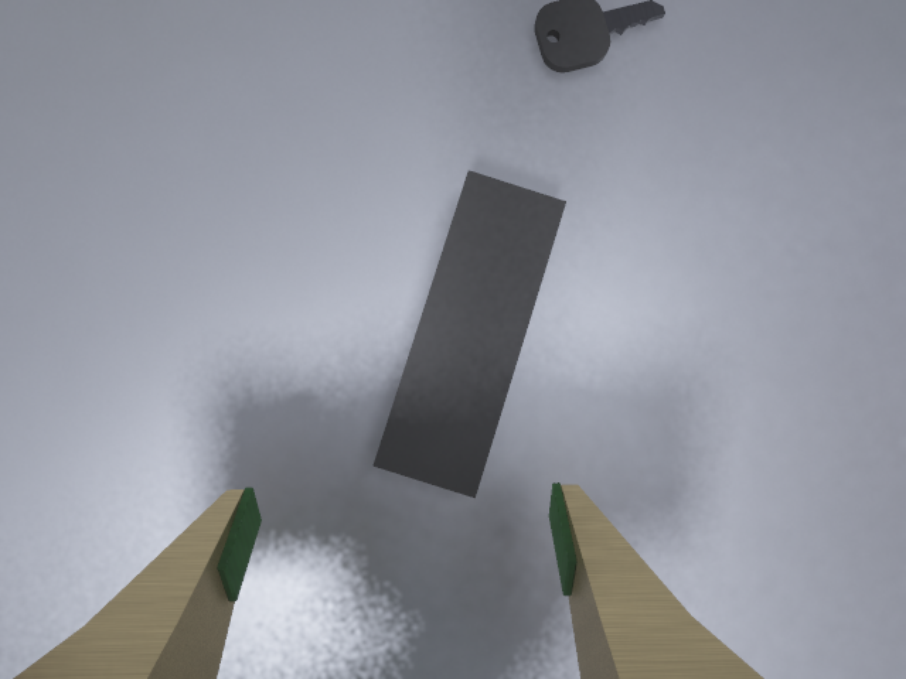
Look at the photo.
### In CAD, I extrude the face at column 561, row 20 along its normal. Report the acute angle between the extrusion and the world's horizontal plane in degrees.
90

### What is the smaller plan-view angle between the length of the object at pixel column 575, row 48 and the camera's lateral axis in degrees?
15

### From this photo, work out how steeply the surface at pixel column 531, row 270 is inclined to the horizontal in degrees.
0

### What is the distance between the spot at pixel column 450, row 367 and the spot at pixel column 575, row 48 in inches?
4.1

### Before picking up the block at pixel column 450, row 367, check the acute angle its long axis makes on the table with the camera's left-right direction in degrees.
72

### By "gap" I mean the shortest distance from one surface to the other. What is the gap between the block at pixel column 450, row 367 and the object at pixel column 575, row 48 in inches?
1.8

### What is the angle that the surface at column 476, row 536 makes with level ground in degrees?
0

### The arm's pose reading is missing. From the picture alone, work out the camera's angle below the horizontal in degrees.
85

